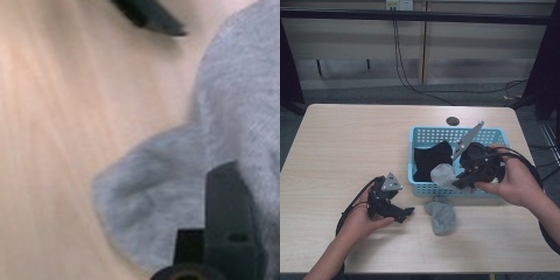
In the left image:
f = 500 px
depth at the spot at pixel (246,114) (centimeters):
11.0
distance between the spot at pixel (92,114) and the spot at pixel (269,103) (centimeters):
17.1
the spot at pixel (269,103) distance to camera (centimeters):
10.7
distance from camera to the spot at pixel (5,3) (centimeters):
28.8
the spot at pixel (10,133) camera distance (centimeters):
27.5
